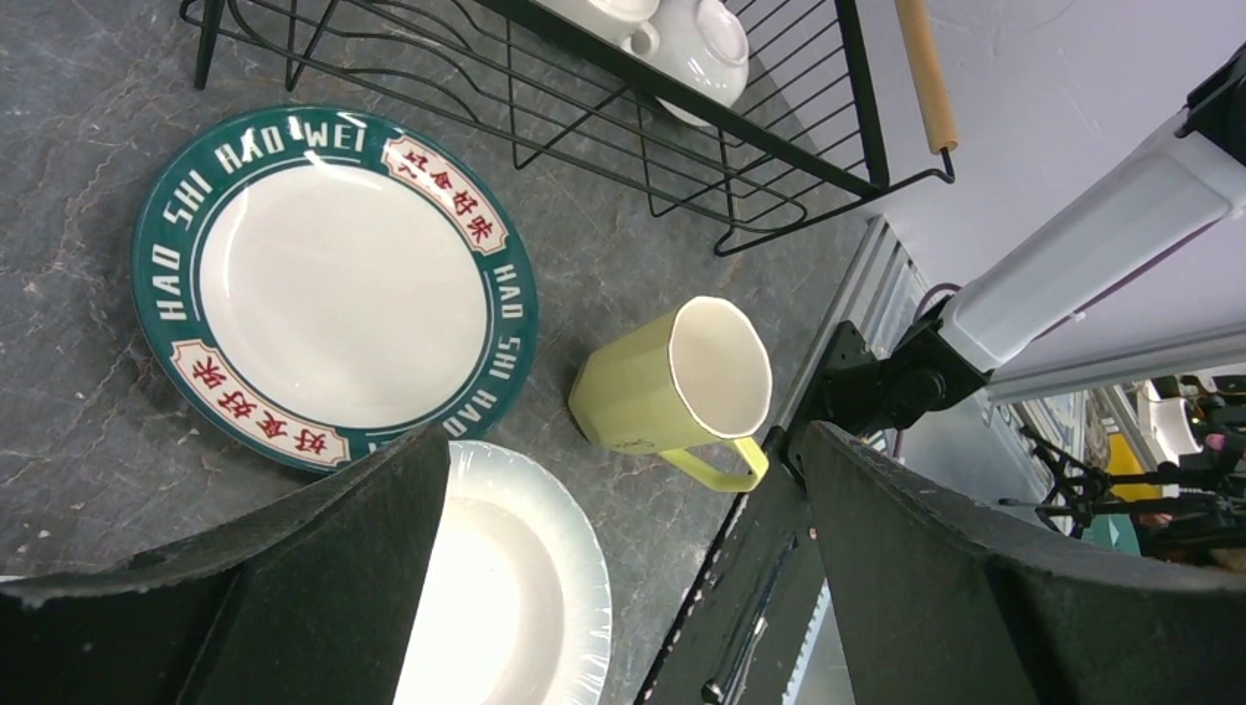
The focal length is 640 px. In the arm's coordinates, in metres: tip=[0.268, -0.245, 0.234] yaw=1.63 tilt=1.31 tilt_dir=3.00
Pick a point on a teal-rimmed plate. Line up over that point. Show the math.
Teal-rimmed plate: at (335, 285)
Spot straight below the gripper: (358, 519)
Offset right in the picture ≈ -0.031 m
Offset up in the picture ≈ 0.117 m
Picture right, in the arm's axes = (cos(yaw), sin(yaw)) = (cos(1.63), sin(1.63)) = (-0.059, 0.998)
Picture up, in the arm's axes = (-sin(yaw), cos(yaw)) = (-0.998, -0.059)
Move = offset right * picture right + offset up * picture up = -0.031 * (-0.059, 0.998) + 0.117 * (-0.998, -0.059) = (-0.115, -0.038) m
New position = tip + move = (0.268, -0.245) + (-0.115, -0.038) = (0.153, -0.283) m
Length of the move = sqrt((-0.115)^2 + (-0.038)^2) = 0.121 m
Already lined up (within 0.02 m)? 0.121 >= 0.02, so no
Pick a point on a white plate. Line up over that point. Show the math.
White plate: at (507, 646)
Spot straight below the gripper: (358, 519)
Offset right in the picture ≈ 0.085 m
Offset up in the picture ≈ -0.062 m
Picture right, in the arm's axes = (cos(yaw), sin(yaw)) = (cos(1.63), sin(1.63)) = (-0.059, 0.998)
Picture up, in the arm's axes = (-sin(yaw), cos(yaw)) = (-0.998, -0.059)
Move = offset right * picture right + offset up * picture up = 0.085 * (-0.059, 0.998) + (-0.062) * (-0.998, -0.059) = (0.057, 0.088) m
New position = tip + move = (0.268, -0.245) + (0.057, 0.088) = (0.325, -0.157) m
Length of the move = sqrt(0.057^2 + 0.088^2) = 0.105 m
Already lined up (within 0.02 m)? 0.105 >= 0.02, so no
